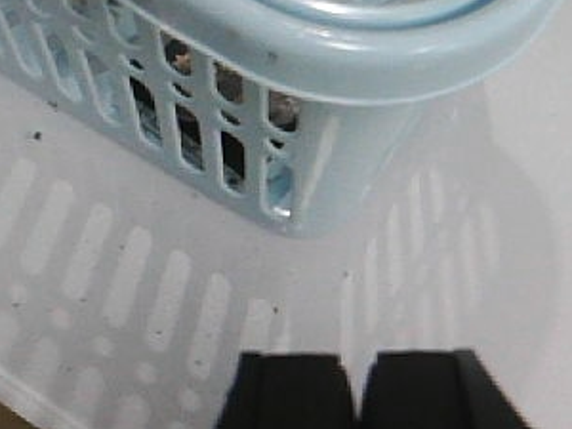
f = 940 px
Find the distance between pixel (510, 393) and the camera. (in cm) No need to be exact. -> roughly 37 centimetres
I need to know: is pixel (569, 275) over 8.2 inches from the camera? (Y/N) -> Y
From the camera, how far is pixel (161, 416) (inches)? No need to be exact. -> roughly 14 inches
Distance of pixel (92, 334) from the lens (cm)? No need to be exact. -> roughly 37 centimetres
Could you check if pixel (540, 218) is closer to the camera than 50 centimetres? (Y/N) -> Y
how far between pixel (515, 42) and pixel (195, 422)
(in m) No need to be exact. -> roughly 0.20 metres
